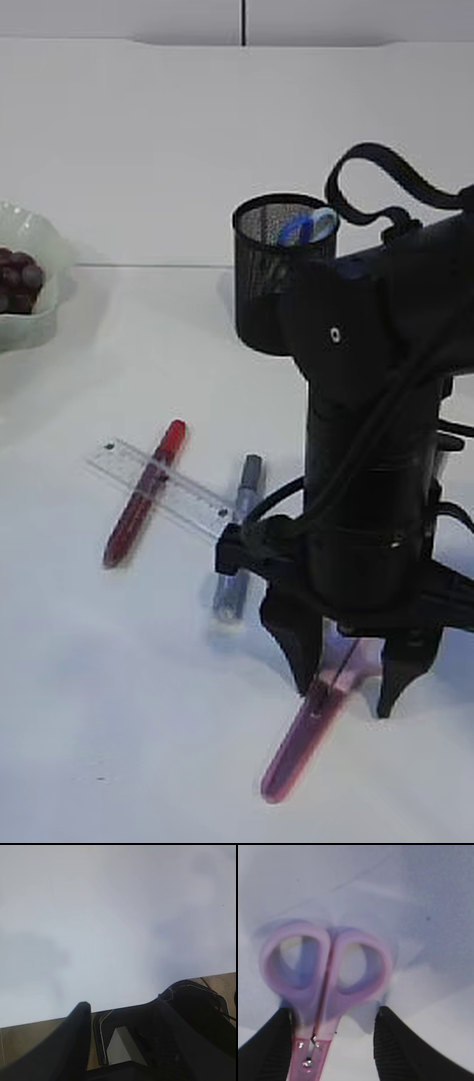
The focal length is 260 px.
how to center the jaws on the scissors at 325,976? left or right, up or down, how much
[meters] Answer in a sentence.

The in-plane displacement between the gripper axis and the scissors at 325,976 amounts to 0.003 m to the left and 0.024 m up.

